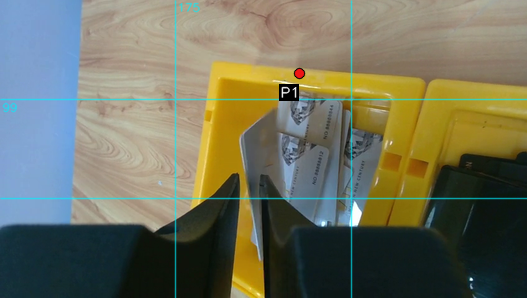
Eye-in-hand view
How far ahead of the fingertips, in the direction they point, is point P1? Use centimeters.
3.2

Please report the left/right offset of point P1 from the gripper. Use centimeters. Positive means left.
-2.5

